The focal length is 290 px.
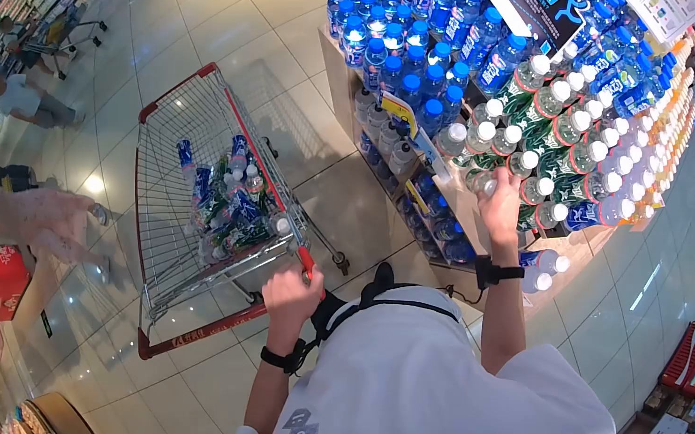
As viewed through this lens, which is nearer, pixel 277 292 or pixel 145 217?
pixel 277 292

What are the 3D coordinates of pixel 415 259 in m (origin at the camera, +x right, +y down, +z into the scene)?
(0.356, 0.222, 1.478)

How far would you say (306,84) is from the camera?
158.7 centimetres

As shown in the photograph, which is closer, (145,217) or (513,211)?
(513,211)

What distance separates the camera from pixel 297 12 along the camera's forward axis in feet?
6.206

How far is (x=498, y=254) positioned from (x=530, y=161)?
9.81 inches

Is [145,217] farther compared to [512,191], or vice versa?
[145,217]

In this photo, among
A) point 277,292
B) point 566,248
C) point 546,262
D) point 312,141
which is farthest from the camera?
point 312,141

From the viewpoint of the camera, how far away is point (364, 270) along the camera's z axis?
1.486 metres

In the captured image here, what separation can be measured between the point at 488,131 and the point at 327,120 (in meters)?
1.159

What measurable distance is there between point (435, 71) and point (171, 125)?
40.61 inches

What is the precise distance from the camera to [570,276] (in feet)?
2.321

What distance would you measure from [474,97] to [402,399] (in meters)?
0.739

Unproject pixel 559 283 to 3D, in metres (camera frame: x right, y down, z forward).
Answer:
(0.673, 0.210, 0.713)

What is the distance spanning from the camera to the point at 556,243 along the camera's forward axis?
726mm

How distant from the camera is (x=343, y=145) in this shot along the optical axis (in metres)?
1.557

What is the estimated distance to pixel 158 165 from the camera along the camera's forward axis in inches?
36.01

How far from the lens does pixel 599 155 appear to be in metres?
0.403

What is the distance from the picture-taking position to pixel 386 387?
0.284m

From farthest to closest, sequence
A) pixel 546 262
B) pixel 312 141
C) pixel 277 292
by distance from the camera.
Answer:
pixel 312 141 > pixel 546 262 > pixel 277 292

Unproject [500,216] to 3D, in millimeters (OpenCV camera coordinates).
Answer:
(289, -1, 490)

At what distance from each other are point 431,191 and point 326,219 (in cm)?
72.0

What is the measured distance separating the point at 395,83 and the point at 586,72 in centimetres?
48.7
